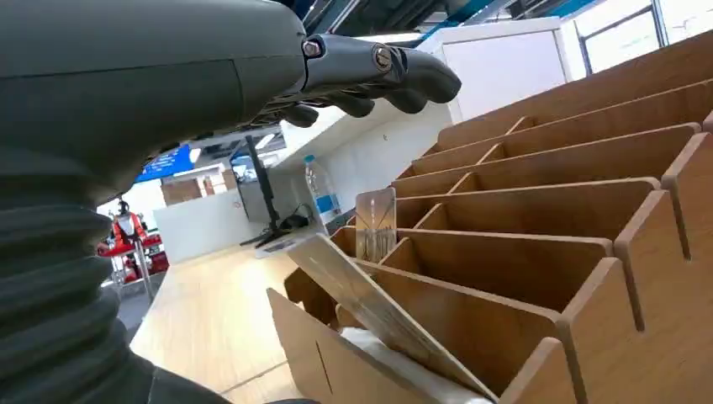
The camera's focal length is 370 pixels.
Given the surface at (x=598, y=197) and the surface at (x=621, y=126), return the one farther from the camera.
surface at (x=621, y=126)
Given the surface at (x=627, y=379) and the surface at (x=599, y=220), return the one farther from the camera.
surface at (x=599, y=220)
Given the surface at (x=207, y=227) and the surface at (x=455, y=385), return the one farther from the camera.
surface at (x=207, y=227)
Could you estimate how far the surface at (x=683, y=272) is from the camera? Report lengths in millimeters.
88
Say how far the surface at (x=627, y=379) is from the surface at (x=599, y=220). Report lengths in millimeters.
43
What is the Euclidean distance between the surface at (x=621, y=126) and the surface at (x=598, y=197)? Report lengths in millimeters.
49
